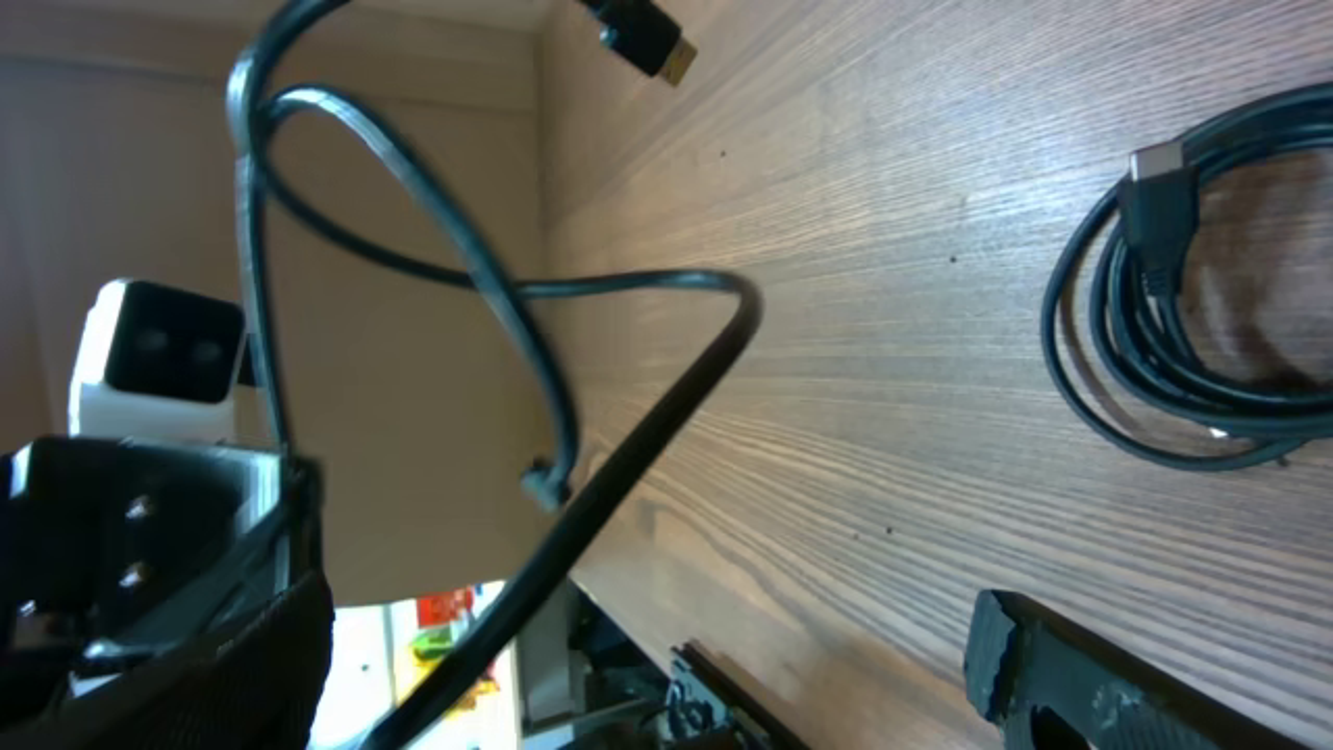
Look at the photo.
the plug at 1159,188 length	50 millimetres
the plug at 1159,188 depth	215 millimetres
